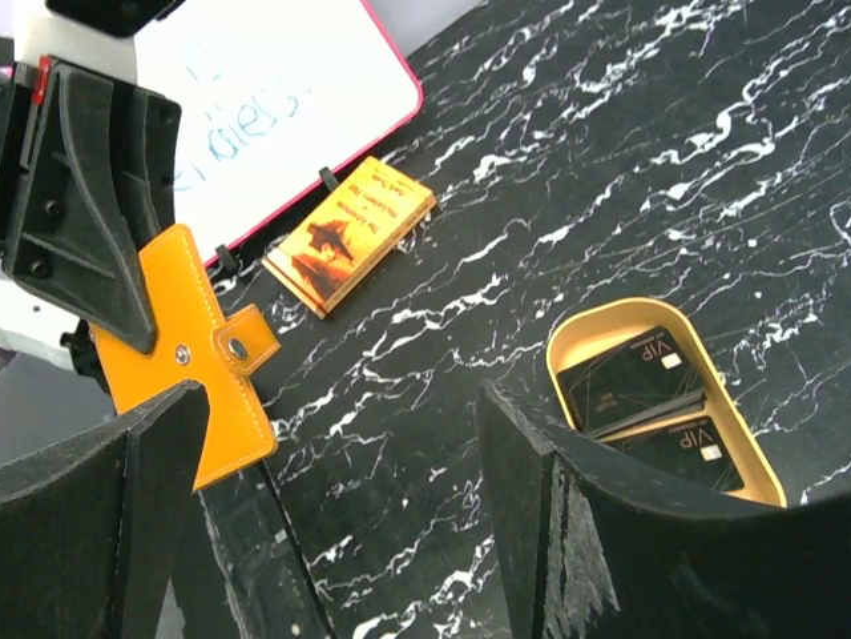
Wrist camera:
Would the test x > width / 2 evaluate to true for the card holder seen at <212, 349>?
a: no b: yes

a

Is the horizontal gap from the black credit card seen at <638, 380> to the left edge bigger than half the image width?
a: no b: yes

b

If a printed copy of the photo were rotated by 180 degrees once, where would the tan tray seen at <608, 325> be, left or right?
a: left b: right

a

